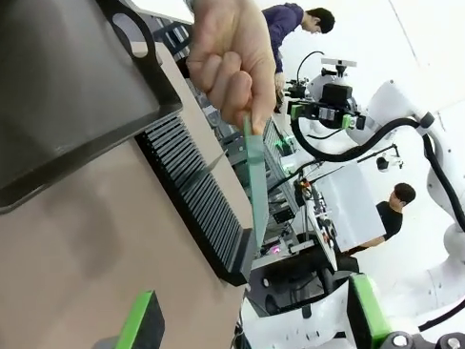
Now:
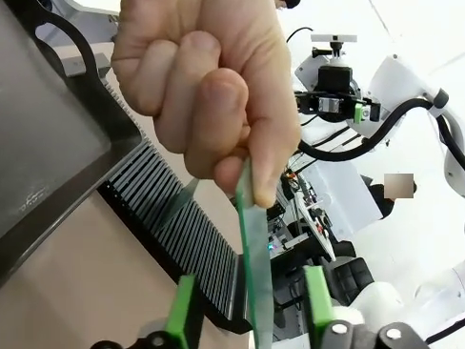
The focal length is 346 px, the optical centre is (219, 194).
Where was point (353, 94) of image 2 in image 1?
[348, 108]
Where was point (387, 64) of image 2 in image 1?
[384, 87]
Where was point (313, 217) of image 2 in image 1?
[320, 226]
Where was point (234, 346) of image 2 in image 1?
[229, 297]
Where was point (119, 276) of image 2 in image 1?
[152, 215]
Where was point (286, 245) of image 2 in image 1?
[291, 249]
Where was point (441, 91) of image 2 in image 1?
[428, 114]
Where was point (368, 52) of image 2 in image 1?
[394, 77]
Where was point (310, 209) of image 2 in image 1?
[318, 217]
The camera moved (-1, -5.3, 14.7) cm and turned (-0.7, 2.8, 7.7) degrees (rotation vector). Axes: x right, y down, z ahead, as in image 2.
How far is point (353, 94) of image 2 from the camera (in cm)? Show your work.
Same point in image 1: (348, 108)
Lens distortion: too large to triangulate
Depth ~ 49.5 cm
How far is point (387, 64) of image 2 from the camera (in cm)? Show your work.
Same point in image 1: (384, 87)
Lens distortion: too large to triangulate
Depth ~ 56.1 cm
